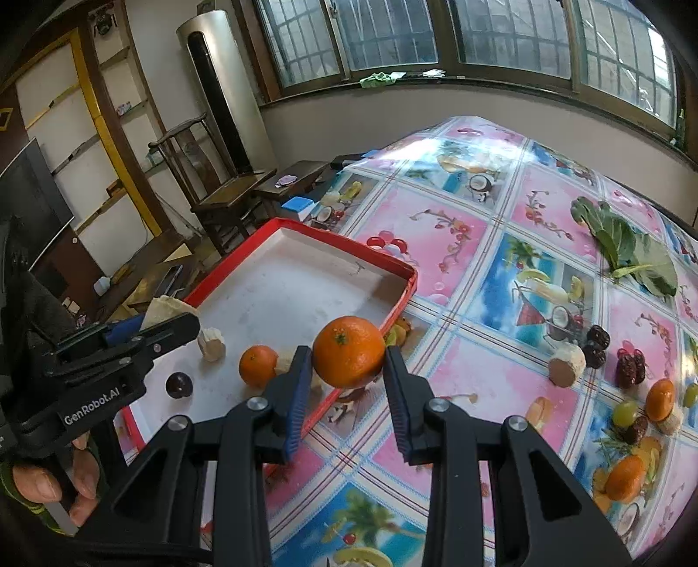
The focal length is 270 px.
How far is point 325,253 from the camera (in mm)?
306

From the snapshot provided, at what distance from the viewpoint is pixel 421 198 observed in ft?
1.007

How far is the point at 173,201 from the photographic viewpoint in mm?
1622

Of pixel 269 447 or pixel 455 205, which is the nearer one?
pixel 269 447

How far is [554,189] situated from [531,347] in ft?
0.801

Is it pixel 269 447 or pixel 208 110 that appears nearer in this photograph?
pixel 269 447

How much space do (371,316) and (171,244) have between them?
167.6cm

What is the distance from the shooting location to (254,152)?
1.582 m

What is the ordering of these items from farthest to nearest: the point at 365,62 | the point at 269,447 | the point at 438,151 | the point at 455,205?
the point at 365,62, the point at 438,151, the point at 455,205, the point at 269,447

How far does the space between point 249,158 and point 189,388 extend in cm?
173.6

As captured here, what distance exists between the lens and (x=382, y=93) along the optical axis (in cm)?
110.6

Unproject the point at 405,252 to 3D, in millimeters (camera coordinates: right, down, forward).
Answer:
(64, -37, 281)

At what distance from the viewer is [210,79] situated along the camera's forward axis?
1.126 m

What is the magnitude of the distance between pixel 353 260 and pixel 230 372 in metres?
0.169

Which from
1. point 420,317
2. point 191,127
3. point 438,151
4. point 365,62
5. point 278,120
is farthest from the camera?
point 278,120

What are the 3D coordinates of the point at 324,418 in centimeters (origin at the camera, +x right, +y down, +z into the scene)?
(-1.6, 10.0, 18.9)

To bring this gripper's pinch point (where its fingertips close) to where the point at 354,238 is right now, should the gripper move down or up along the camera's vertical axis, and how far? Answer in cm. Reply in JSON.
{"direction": "up", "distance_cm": 9.3}

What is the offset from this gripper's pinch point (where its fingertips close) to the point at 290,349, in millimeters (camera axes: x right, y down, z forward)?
(-51, 19, 104)

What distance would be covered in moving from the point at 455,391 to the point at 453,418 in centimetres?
12.7

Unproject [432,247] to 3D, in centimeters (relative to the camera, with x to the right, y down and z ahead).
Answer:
(9.3, -4.3, 27.5)

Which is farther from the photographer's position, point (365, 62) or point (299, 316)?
point (365, 62)

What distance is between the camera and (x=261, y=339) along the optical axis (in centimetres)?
24.6

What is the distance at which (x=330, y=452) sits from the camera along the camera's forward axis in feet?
0.554

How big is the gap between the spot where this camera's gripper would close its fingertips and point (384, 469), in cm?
9.5

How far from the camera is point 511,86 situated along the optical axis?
28.16 inches

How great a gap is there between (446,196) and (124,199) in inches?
78.03

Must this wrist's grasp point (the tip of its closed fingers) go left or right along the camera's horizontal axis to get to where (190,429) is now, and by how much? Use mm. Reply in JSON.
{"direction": "left", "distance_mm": 48}
